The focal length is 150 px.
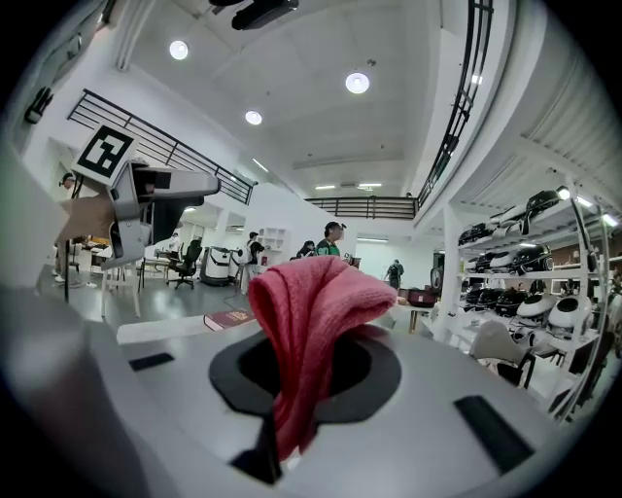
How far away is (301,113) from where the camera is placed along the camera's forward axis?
3816 mm

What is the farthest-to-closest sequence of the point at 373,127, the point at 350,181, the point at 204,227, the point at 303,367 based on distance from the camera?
1. the point at 350,181
2. the point at 204,227
3. the point at 373,127
4. the point at 303,367

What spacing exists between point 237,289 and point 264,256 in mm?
1271

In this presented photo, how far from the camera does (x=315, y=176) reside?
21.511ft

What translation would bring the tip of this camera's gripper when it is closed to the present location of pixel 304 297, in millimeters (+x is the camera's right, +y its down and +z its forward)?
(4, -22, -25)

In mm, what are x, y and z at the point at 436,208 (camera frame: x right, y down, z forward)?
(2768, -762, 2554)

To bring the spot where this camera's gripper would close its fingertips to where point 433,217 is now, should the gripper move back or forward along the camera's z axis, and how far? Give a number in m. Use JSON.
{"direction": "forward", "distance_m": 2.720}

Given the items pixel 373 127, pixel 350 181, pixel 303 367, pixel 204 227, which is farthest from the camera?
pixel 350 181

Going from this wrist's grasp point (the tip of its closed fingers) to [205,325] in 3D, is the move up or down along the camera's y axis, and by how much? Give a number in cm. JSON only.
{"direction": "down", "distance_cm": 32.0}

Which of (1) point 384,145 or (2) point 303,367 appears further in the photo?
(1) point 384,145

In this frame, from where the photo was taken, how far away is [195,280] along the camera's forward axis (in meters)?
3.598

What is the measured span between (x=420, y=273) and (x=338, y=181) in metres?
4.985

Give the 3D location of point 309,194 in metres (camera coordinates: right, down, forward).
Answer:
(0.012, -2.374, 6.807)

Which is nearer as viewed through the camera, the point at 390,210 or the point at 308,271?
the point at 308,271

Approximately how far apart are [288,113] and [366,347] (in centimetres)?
575.2

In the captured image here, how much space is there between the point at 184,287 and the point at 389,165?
796.7 centimetres

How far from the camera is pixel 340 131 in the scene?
4351mm

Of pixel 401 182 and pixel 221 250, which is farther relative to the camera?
pixel 401 182

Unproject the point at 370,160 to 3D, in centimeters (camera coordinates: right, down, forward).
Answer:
(251.6, -338.8, 529.7)

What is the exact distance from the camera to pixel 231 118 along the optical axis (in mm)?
3566

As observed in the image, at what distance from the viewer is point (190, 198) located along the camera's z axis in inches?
6.12

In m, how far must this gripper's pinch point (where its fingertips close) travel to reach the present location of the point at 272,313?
0.038

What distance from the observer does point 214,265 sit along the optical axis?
373.1 centimetres

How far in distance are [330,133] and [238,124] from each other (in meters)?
3.228

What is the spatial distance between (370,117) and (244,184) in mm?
4922

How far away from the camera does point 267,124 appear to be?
426.7cm

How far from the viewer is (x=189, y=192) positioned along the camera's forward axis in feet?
0.435
